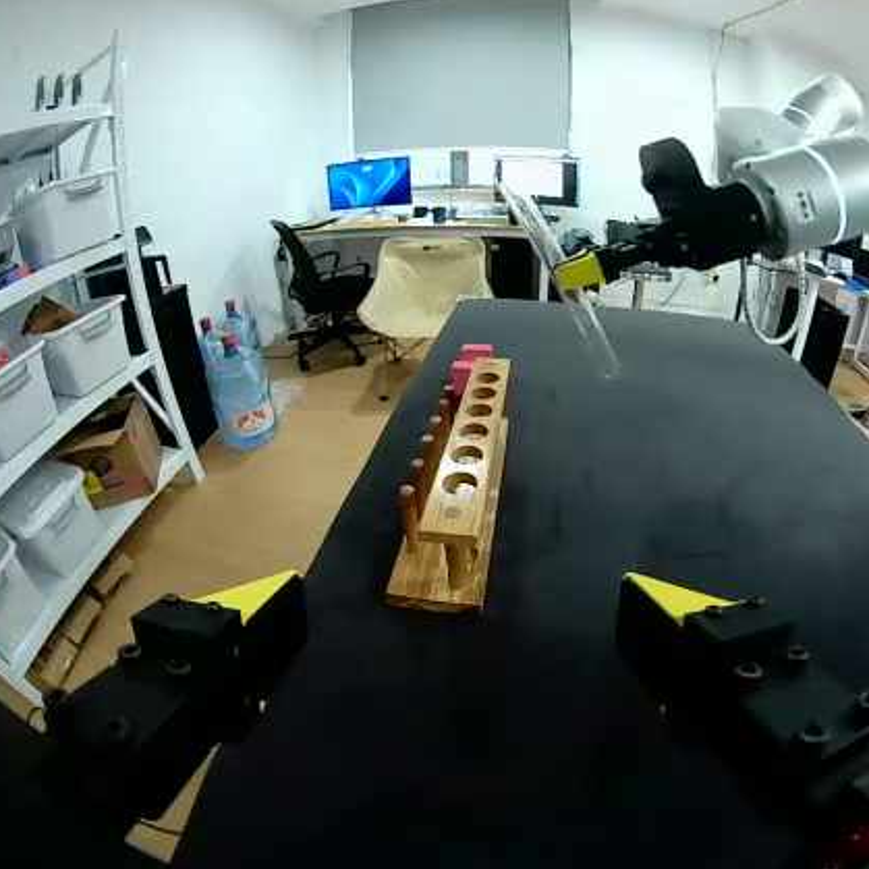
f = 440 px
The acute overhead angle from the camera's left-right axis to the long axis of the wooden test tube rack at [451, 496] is 76 deg.
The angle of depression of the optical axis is 33 deg.
